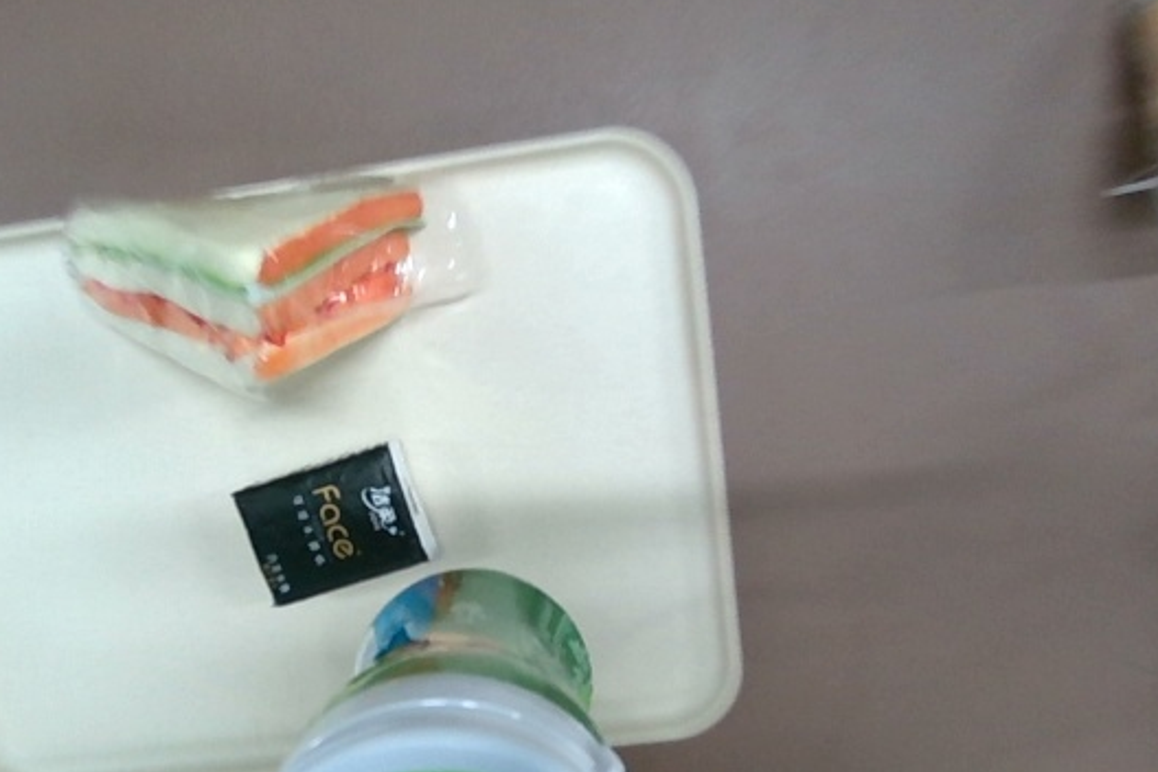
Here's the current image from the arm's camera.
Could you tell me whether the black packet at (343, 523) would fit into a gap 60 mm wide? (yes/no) no
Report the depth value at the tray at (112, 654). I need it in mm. 406
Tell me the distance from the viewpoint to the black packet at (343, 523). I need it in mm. 358
